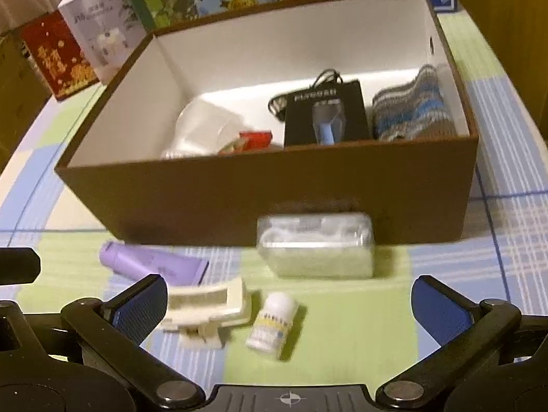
Question: Filling the blank in 'the small white pill bottle at <274, 319> is to the ___ of the purple tube', which word makes it true, left or right?
Answer: right

Question: If the small white pill bottle at <274, 319> were nudged slightly to the right from the camera's view, would the small white pill bottle at <274, 319> and the purple tube end up further apart or closer together?
Answer: further apart

Question: Suppose two grippers wait at opposite side edges of the image. Which one, left or right, has the shorter reach to the cardboard box at <375, 36>?
Answer: right

